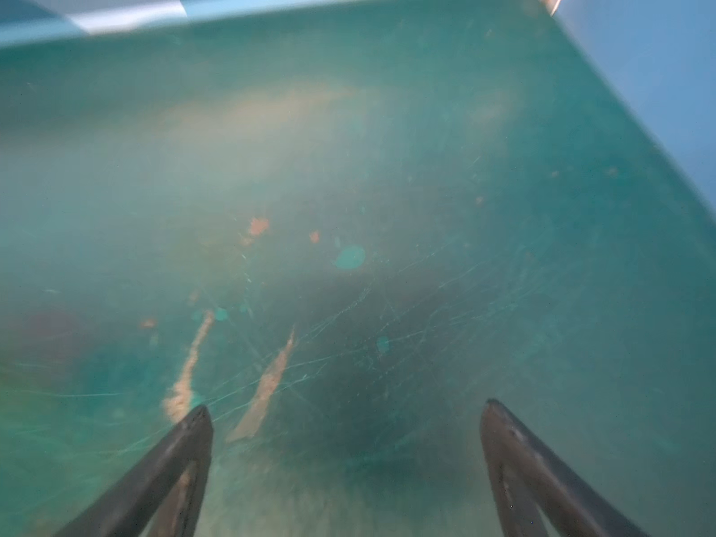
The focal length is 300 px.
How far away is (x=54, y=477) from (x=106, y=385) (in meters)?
0.04

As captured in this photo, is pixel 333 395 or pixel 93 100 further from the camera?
pixel 93 100

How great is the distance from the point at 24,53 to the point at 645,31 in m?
0.62

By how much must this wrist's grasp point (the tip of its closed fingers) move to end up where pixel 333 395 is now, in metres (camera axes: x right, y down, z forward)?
(-0.007, 0.020, 0.069)

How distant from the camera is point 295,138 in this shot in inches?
9.35

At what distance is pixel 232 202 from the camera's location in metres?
0.21

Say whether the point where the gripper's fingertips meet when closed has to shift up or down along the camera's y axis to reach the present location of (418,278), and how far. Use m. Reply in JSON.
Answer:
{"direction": "up", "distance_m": 0.038}

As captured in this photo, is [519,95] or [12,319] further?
[519,95]

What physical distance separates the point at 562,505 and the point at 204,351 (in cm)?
16.9

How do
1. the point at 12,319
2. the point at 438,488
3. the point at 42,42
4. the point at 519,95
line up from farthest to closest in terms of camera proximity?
the point at 42,42 > the point at 519,95 > the point at 12,319 > the point at 438,488

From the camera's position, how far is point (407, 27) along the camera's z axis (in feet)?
0.96

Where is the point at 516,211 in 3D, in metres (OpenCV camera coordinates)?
(0.107, -0.037, 0.209)

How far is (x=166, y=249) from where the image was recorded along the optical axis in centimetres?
19.9

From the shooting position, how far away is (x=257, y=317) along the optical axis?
18.2cm

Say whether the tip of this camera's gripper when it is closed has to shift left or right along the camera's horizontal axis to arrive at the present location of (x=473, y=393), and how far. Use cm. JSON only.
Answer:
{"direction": "right", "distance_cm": 6.7}

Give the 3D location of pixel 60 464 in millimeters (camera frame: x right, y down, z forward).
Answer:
(-151, 93, 152)

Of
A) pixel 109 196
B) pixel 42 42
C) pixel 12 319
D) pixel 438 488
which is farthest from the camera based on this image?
pixel 42 42

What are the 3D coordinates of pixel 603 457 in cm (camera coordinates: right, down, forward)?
(11.5, 8.3, 15.7)

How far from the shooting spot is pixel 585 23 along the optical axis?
1.001 ft

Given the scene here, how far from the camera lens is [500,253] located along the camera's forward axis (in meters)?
0.20

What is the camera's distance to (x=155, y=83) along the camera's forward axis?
26.6cm

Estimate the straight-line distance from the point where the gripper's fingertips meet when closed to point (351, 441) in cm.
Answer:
7.1

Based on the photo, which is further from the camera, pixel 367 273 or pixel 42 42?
pixel 42 42

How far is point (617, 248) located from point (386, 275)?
145 mm

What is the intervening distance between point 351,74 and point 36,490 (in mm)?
331

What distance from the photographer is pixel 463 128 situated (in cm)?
24.0

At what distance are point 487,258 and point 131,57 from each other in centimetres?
37.9
